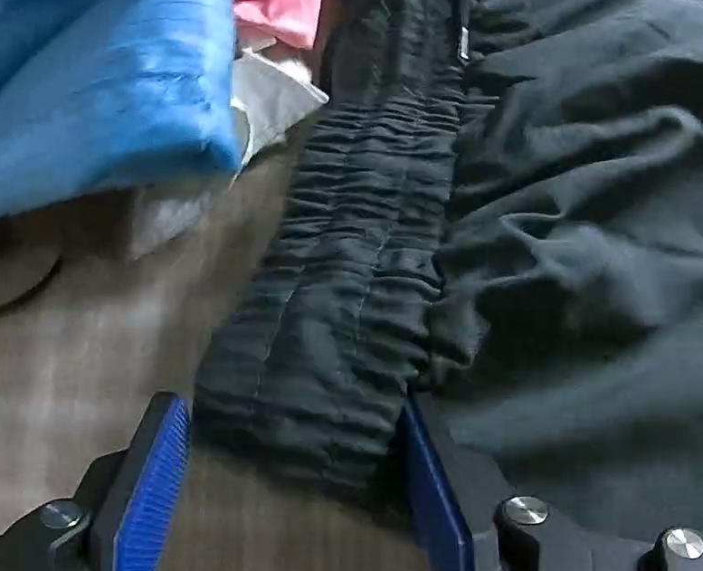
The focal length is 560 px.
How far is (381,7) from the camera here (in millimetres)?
164

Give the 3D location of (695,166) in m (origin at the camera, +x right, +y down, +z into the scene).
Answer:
(0.103, -0.033, 0.141)

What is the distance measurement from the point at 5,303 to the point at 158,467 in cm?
13.1

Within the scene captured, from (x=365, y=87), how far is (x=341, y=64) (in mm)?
12

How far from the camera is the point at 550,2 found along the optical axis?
0.175 m

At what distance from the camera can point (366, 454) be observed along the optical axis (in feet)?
0.354

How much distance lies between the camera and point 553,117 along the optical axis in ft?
0.506

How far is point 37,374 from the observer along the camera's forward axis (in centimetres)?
16.8

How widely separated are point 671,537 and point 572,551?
0.018m

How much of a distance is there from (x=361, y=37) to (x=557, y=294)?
9.9cm

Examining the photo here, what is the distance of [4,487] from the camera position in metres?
0.156

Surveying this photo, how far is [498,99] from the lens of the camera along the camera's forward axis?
0.526 ft

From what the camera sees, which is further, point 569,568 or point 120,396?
point 120,396

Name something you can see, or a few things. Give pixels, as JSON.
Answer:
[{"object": "gathered waistband", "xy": [355, 299]}, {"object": "blue garment", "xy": [11, 9]}]

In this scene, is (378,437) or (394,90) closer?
(378,437)

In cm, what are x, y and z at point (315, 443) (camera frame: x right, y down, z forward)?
(-0.7, 3.2, 10.8)

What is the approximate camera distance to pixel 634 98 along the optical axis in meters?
0.151

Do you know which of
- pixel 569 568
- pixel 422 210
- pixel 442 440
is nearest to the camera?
pixel 569 568
